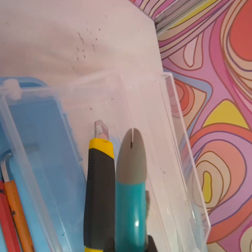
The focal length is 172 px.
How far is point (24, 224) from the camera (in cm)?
18.7
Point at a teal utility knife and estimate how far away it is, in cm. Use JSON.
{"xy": [129, 201], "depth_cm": 7.2}
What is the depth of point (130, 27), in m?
0.427
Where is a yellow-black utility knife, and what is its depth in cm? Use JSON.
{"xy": [100, 185], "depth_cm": 17.3}
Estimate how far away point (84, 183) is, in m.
0.181
